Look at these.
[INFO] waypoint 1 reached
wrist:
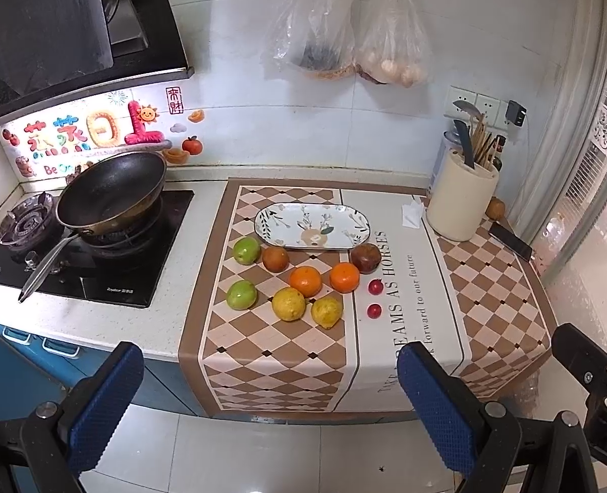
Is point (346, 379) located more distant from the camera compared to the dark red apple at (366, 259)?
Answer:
No
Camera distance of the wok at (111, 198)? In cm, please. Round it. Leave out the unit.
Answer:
72
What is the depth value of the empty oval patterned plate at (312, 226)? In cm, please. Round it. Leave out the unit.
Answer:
76
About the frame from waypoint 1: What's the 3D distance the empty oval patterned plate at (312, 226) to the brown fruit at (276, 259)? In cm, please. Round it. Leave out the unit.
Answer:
16
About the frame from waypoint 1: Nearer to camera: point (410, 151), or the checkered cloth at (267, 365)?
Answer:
checkered cloth at (267, 365)
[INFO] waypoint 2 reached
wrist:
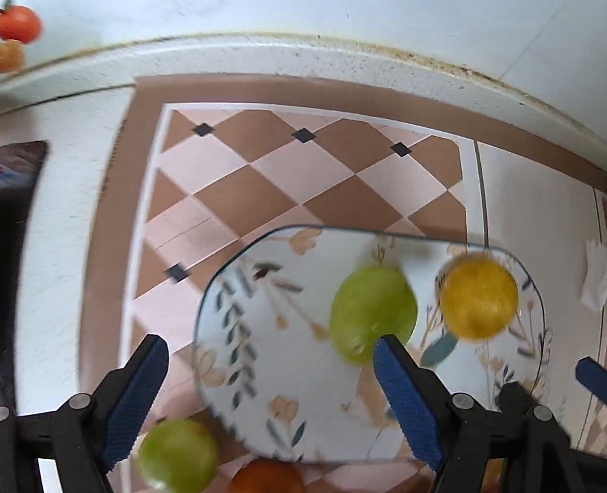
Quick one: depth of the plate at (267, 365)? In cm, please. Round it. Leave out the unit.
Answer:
20
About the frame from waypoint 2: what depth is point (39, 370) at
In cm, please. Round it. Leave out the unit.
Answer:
18
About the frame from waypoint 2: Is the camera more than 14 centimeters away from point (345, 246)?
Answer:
Yes
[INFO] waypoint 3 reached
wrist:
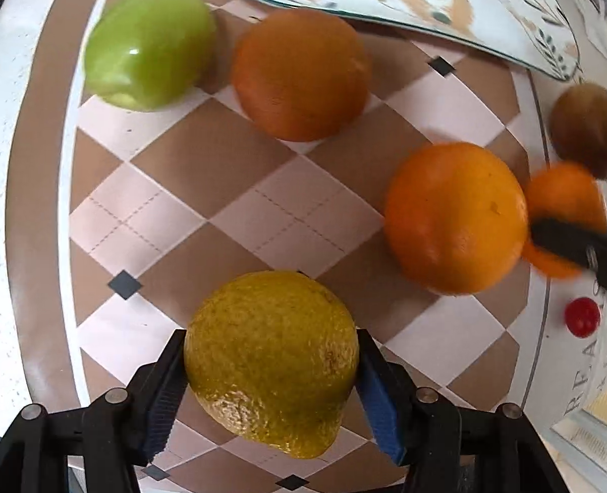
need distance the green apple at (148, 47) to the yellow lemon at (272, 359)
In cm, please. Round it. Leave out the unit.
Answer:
11
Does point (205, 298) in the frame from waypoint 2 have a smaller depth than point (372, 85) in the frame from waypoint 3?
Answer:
No
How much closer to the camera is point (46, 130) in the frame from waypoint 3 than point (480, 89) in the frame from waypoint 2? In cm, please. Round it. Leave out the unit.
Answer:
11
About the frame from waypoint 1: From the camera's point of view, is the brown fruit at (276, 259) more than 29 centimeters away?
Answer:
Yes
